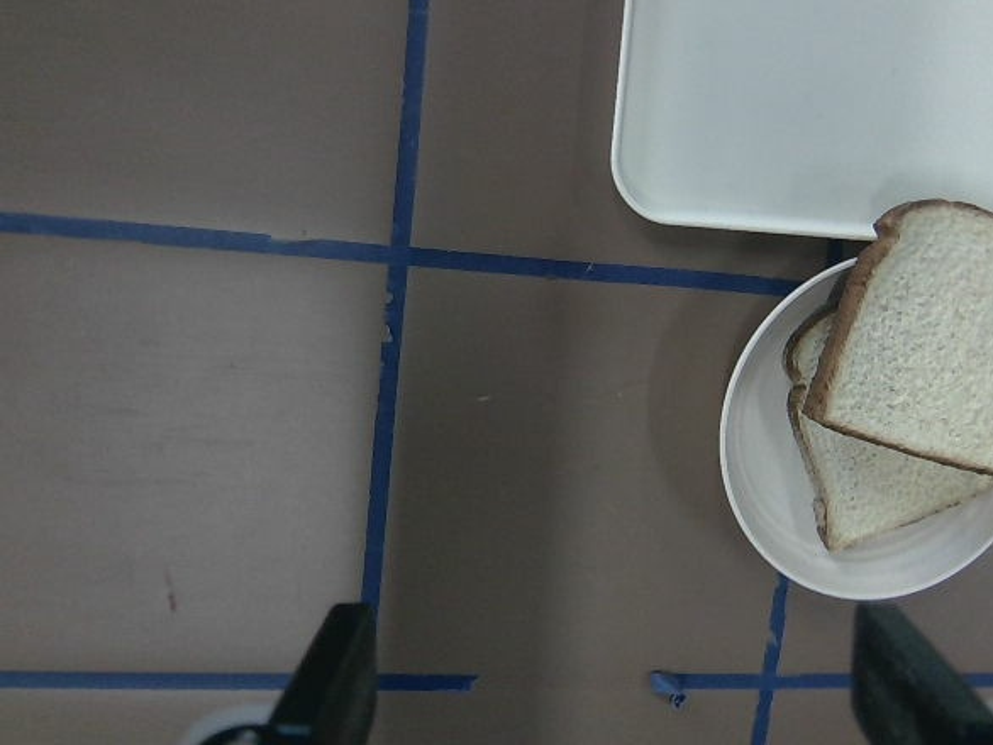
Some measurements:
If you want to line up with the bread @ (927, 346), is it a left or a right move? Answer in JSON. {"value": "right"}
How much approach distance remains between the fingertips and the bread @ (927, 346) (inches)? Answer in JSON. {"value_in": 10.1}
